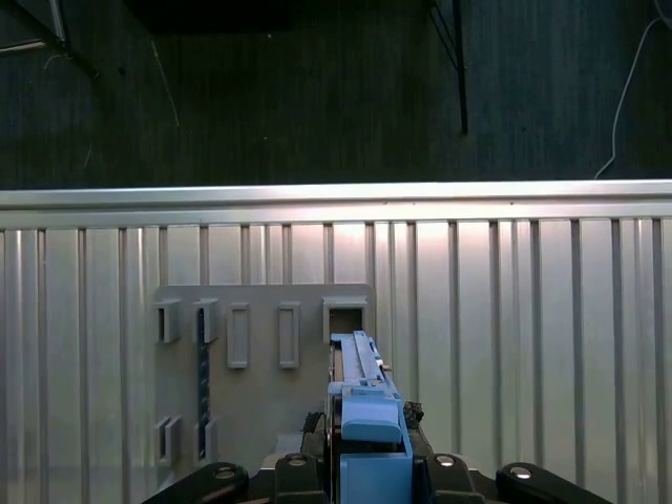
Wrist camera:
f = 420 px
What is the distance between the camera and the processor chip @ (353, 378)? I don't see any processor chip in this image.
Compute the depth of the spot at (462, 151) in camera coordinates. 123.3 cm
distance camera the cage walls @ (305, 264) The camera can't see the cage walls from here.
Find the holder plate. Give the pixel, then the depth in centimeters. (264, 348), 38.4 cm
